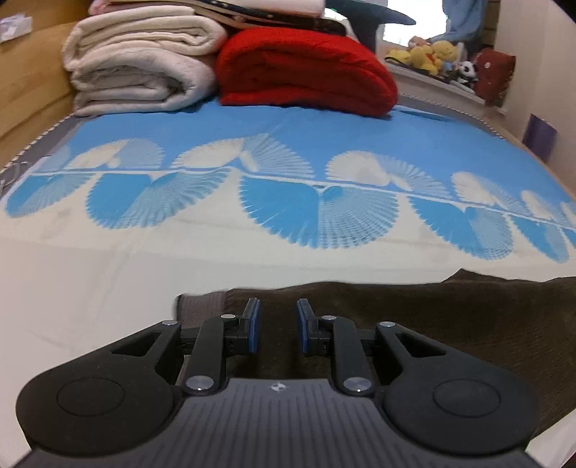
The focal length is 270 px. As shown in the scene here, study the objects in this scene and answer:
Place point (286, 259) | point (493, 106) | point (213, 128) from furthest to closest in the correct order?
point (493, 106)
point (213, 128)
point (286, 259)

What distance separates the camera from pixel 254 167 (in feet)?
1.582

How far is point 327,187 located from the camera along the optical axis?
45.9cm

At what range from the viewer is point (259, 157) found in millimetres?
512

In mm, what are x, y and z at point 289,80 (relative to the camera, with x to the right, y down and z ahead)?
(21, -478, 697)

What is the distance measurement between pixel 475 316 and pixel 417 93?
132.8cm

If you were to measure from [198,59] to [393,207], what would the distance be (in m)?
0.709

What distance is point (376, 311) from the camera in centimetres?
25.2

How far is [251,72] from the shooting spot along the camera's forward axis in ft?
2.212

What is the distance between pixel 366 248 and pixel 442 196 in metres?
0.270

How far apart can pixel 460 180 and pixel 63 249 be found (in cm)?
83.1

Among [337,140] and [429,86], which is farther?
[429,86]

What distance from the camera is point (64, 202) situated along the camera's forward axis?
1.251ft

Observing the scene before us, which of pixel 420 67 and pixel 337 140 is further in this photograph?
pixel 420 67

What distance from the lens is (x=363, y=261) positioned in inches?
13.47

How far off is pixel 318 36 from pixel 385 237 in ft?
2.145

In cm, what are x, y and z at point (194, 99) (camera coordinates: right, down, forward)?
(-26.3, -42.5, 70.0)

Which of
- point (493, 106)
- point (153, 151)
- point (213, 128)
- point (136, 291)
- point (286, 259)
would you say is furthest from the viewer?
point (493, 106)

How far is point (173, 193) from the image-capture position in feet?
1.355

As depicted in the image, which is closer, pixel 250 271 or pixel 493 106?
pixel 250 271

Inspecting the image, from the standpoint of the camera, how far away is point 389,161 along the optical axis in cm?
56.5

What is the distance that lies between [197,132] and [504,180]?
0.895 meters

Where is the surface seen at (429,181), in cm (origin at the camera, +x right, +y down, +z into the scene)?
(32.7, -13.2, 52.1)
